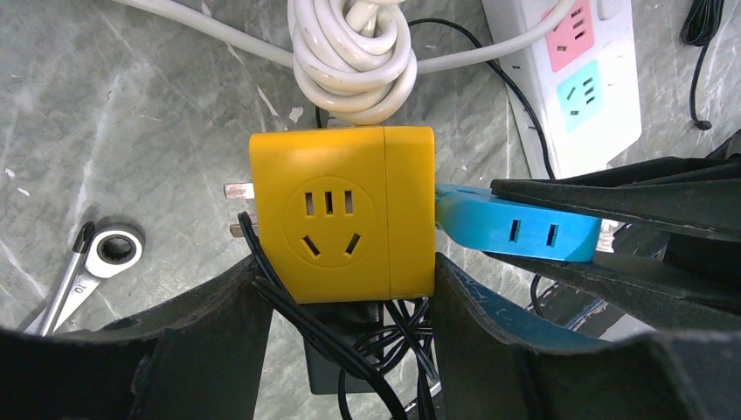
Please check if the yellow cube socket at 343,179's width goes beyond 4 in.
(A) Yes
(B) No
(B) No
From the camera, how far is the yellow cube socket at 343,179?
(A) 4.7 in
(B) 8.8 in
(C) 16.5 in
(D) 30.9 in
(A) 4.7 in
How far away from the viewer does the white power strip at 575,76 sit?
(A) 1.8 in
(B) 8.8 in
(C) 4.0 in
(B) 8.8 in
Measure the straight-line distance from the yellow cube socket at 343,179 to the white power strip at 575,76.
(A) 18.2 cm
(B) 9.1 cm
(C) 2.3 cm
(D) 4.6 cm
(A) 18.2 cm
